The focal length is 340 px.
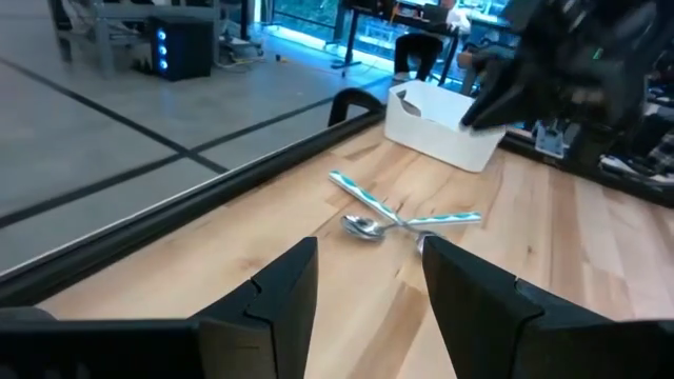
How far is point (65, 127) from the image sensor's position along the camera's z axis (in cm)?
202.5

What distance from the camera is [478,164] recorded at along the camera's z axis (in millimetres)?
539

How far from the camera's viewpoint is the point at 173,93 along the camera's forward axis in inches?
109.19

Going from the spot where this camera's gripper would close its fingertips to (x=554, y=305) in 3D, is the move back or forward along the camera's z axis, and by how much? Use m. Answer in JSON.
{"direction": "back", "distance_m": 0.047}

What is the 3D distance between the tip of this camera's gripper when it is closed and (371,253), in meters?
0.234

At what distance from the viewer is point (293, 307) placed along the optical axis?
0.236ft

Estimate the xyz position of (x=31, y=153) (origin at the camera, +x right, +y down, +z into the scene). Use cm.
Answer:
(-160.7, -20.6, 175.2)

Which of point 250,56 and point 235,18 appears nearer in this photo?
point 250,56

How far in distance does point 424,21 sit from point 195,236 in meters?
4.159

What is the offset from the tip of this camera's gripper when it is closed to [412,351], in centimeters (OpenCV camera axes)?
(4.4, 9.9, 14.4)

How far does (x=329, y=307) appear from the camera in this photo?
27.4cm

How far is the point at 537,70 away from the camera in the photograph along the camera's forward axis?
324 mm

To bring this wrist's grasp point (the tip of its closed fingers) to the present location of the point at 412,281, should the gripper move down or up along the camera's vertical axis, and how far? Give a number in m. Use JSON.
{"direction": "down", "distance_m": 0.063}

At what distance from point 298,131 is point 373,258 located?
7.720 feet

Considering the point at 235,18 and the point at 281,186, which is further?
the point at 235,18

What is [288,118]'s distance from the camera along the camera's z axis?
9.073ft

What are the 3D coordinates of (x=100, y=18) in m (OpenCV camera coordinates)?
(-1.818, -1.322, 2.556)

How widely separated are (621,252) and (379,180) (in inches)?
12.52

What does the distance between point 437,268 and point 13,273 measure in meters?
0.283

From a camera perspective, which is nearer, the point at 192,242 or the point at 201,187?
the point at 192,242

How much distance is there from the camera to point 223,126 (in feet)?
7.922

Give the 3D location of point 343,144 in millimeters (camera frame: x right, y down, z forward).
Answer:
(5, -77, 545)

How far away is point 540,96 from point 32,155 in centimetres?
227.4

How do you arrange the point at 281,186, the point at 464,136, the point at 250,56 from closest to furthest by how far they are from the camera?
the point at 281,186
the point at 464,136
the point at 250,56

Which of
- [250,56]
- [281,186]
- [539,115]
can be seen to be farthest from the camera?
[250,56]

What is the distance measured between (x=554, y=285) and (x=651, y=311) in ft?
0.321

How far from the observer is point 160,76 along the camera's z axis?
303.5 centimetres
